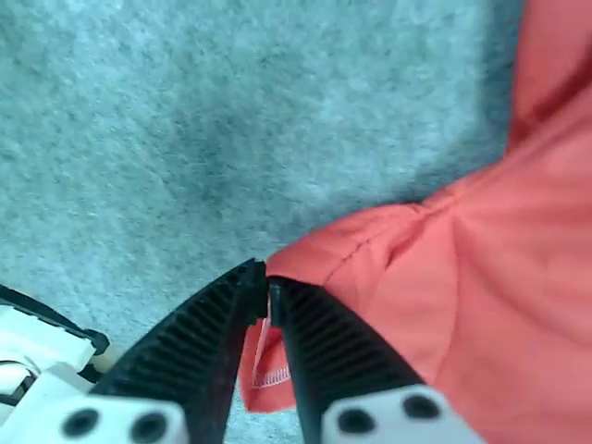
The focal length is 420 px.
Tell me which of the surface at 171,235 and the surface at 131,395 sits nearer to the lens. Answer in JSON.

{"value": "surface at 131,395"}

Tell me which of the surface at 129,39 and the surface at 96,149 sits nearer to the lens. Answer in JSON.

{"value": "surface at 129,39"}

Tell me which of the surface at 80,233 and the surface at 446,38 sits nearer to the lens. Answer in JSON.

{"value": "surface at 446,38"}

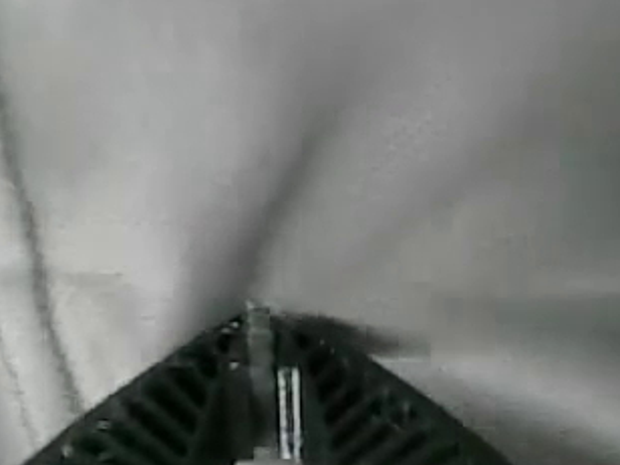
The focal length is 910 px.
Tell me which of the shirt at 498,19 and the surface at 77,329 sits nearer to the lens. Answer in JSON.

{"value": "shirt at 498,19"}

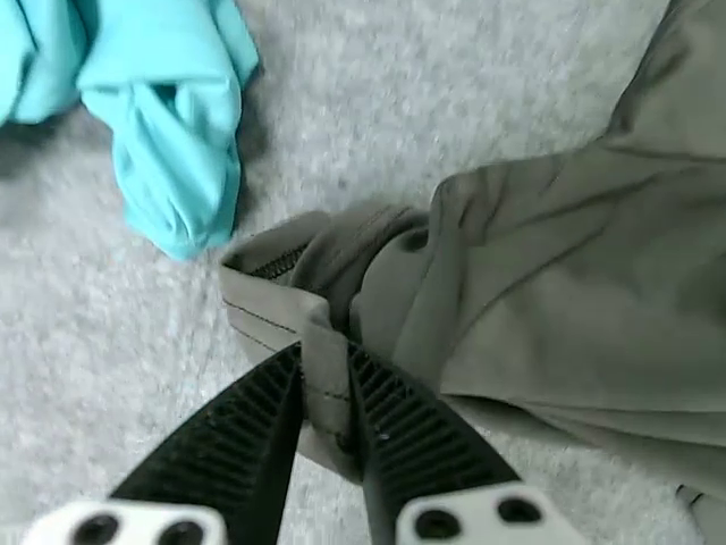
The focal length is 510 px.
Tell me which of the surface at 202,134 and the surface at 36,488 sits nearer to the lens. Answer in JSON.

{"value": "surface at 202,134"}

